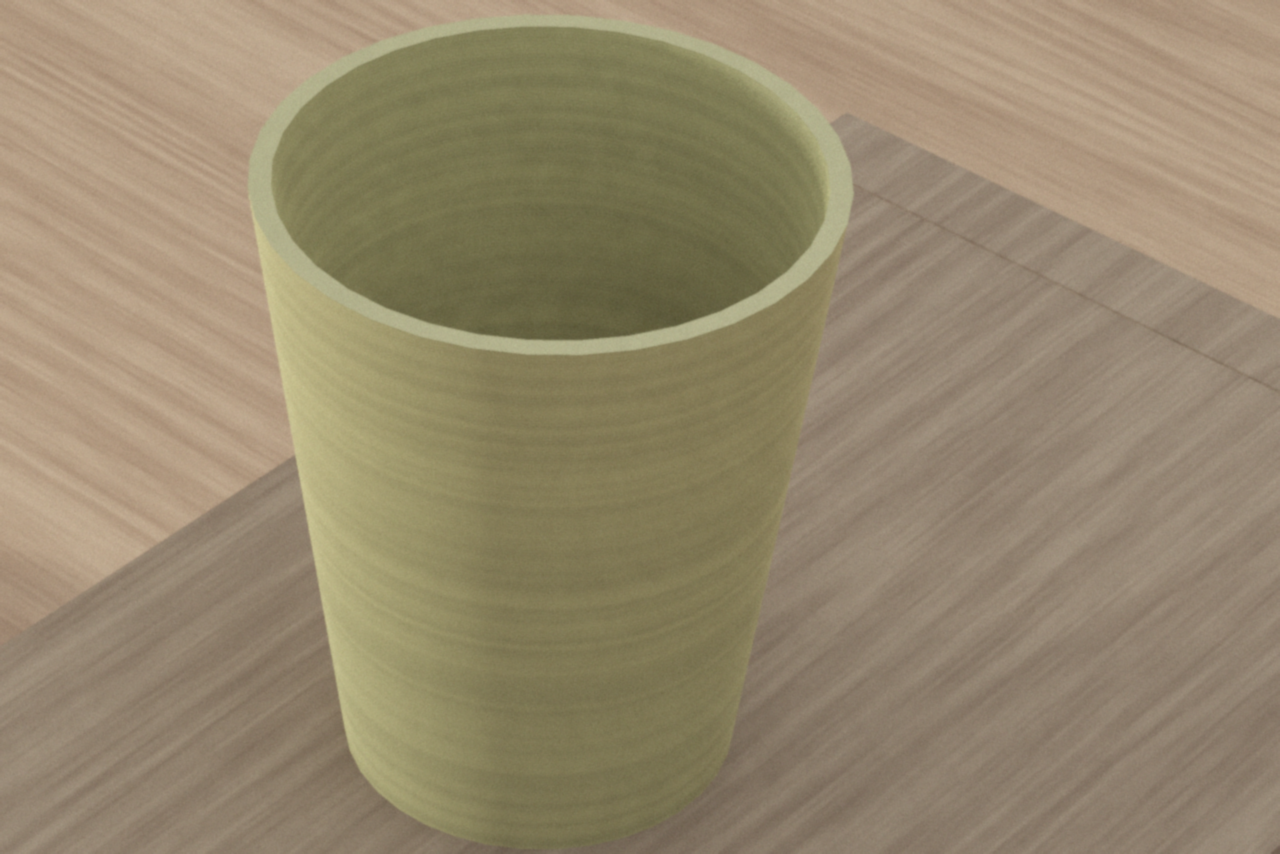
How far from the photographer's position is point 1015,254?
75.9cm

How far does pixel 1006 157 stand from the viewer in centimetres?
171.8

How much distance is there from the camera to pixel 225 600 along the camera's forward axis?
2.240 ft

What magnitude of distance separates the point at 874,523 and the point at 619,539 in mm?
108

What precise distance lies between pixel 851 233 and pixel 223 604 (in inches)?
5.43

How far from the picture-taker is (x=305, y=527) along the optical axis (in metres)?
0.697

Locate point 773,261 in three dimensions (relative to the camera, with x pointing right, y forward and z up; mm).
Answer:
(18, 633, 23)

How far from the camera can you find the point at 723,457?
60.0cm

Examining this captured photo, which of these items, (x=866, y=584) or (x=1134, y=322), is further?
(x=1134, y=322)

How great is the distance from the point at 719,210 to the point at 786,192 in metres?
0.016

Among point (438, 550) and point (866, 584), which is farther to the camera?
point (866, 584)

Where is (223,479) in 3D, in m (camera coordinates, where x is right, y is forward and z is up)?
(-0.139, 1.550, -0.017)

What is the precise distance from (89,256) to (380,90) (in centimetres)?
103.1

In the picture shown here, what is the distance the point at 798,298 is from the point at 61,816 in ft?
0.437

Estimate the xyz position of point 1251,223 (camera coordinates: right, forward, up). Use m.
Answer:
(0.222, 1.689, 0.074)

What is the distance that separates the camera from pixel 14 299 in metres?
1.628

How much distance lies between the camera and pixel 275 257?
0.593 metres

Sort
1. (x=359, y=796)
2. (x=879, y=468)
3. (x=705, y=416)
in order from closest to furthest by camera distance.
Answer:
1. (x=705, y=416)
2. (x=359, y=796)
3. (x=879, y=468)

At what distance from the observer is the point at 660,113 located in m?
0.640

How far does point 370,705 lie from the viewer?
63.7 cm

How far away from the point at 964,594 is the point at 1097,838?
5.5 centimetres

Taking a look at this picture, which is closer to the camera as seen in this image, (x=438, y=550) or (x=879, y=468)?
(x=438, y=550)

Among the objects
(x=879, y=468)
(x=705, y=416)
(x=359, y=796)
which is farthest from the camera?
(x=879, y=468)
